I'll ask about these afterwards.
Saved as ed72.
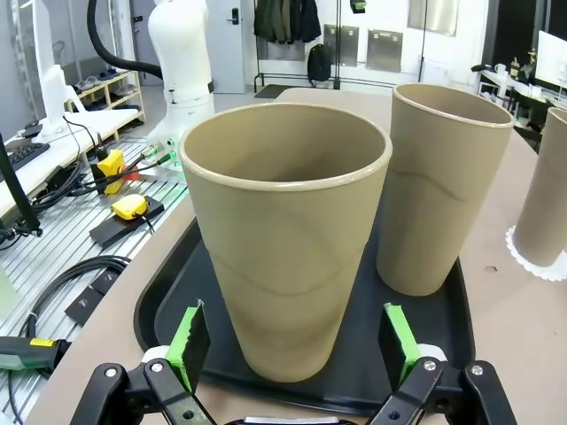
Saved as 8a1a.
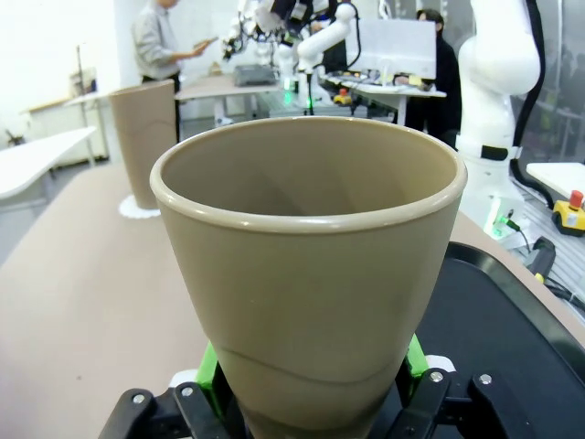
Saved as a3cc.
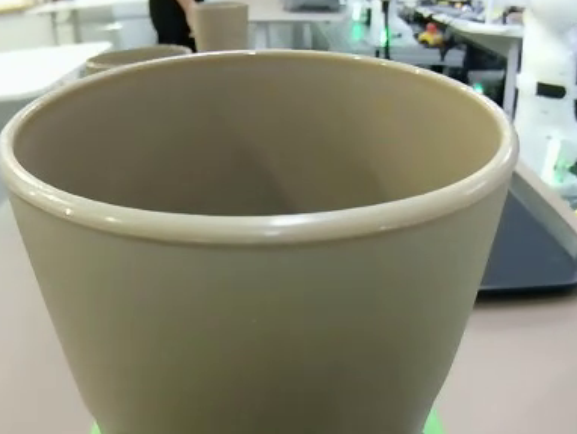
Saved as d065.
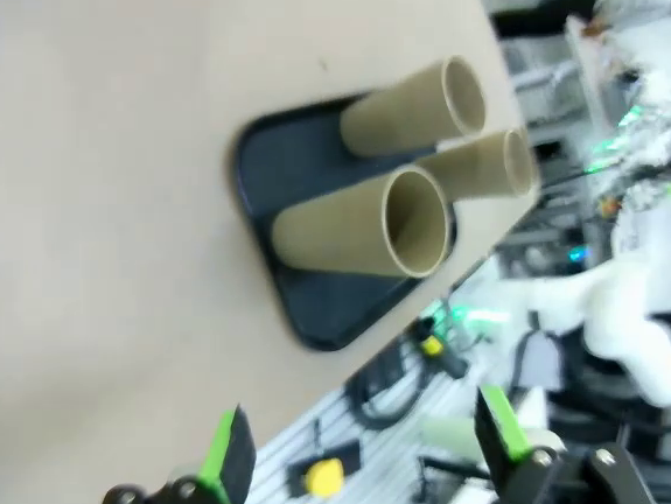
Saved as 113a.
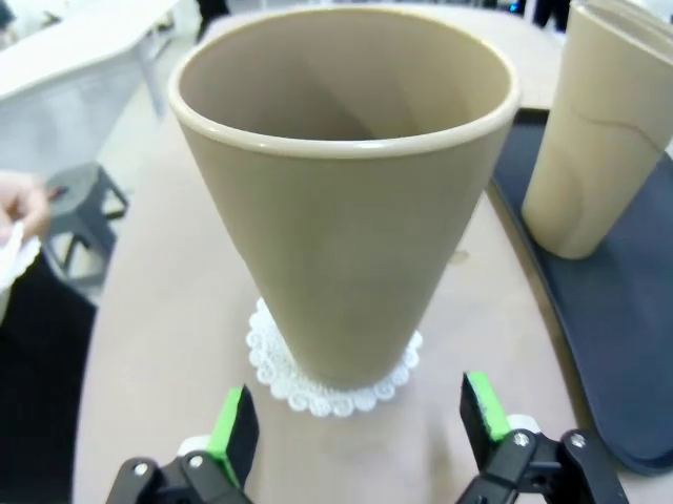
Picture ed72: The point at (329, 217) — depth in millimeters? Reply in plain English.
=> It's about 103 mm away.
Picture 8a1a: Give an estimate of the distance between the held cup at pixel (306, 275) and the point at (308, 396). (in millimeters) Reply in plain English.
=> Best guess: 44 mm.
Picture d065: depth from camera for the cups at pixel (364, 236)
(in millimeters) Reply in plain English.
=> I'd estimate 324 mm.
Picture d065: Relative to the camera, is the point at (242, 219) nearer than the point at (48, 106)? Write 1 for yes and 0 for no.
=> 0
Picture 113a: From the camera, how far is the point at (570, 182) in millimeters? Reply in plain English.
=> Close to 192 mm.
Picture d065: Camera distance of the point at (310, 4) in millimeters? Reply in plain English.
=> Its depth is about 460 mm.
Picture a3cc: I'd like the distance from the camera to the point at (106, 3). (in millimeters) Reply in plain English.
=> Roughly 3268 mm.
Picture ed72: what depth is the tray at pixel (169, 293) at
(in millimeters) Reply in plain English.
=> Depth: 260 mm.
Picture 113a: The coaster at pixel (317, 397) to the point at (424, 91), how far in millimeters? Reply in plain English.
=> Looks like 152 mm.
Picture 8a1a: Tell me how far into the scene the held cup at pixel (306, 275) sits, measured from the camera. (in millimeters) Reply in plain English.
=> The depth is 58 mm.
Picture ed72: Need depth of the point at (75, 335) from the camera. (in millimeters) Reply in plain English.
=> Depth: 375 mm.
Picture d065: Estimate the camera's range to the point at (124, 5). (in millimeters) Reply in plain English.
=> Approximately 312 mm.
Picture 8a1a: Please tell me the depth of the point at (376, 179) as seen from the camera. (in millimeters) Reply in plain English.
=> Roughly 111 mm from the viewpoint.
